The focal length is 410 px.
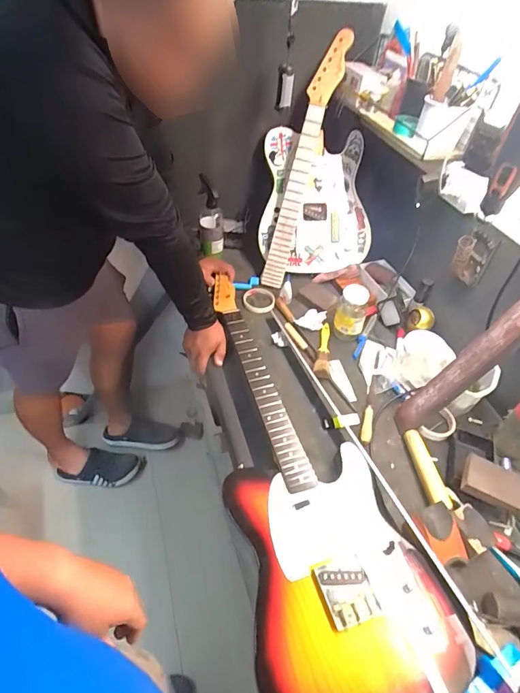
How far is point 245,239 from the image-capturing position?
1269mm

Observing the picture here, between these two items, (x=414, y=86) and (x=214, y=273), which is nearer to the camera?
(x=414, y=86)

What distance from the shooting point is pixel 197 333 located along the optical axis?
996mm

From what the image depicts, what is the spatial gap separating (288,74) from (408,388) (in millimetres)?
778

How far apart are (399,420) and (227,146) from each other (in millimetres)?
809

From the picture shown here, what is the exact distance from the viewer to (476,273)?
2.950 ft

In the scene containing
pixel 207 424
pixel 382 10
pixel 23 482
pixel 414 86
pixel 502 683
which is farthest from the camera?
pixel 207 424

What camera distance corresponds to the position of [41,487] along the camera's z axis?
58.64 inches

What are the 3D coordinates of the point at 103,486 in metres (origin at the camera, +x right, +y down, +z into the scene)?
(-0.570, 0.508, 1.493)

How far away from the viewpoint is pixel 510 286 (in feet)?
2.623

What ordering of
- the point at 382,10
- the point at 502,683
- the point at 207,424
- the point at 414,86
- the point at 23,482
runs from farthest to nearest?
the point at 207,424 → the point at 23,482 → the point at 382,10 → the point at 414,86 → the point at 502,683

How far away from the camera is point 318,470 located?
0.808 m

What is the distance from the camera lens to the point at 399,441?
84.8 centimetres

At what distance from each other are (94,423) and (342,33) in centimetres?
158.5

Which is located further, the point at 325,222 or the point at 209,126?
the point at 325,222

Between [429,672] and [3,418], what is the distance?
165.8cm

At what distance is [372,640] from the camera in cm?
57.3

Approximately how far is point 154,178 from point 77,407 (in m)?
1.280

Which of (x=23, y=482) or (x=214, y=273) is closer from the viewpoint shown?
(x=214, y=273)

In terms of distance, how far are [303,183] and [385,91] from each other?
0.285 m

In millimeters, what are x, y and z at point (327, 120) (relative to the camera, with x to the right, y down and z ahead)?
(175, -585, 1065)

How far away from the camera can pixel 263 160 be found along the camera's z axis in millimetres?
1166

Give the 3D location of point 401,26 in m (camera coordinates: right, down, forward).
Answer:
(0.327, -0.736, 0.946)
